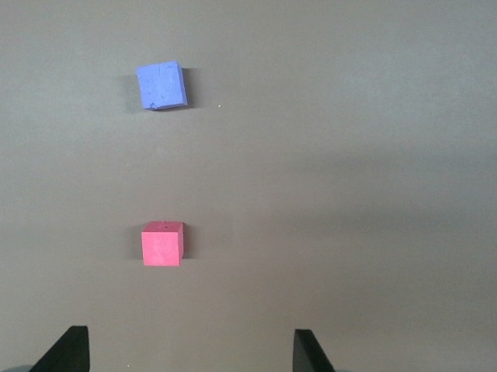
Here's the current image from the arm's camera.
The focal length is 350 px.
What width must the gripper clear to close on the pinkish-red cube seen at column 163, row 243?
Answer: 69mm
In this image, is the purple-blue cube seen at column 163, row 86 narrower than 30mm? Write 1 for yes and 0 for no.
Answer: 0
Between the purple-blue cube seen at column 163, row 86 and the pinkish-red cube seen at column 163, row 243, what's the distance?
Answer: 243mm
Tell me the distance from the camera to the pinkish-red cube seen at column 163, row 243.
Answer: 566mm
